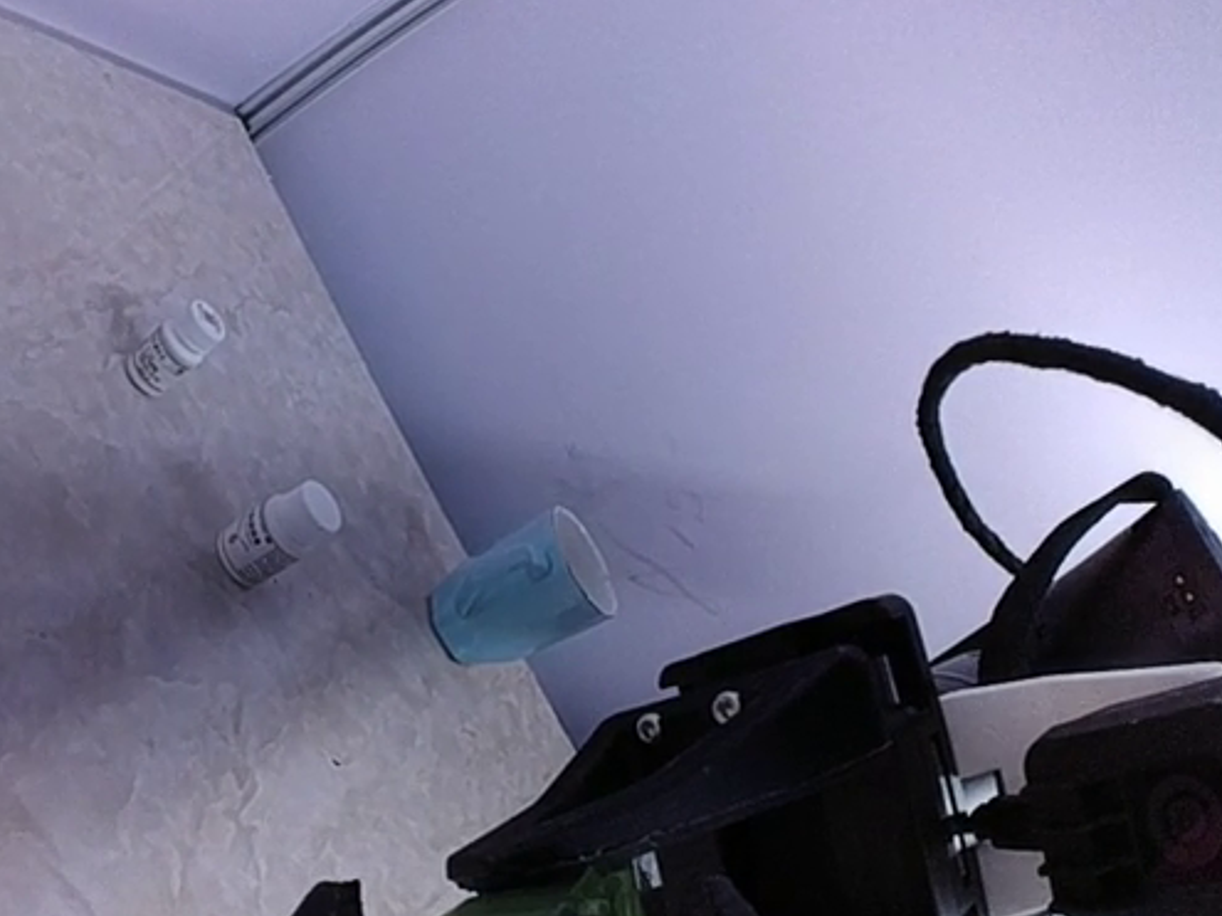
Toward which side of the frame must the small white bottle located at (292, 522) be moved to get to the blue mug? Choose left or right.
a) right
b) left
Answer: a
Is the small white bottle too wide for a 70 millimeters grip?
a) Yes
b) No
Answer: b
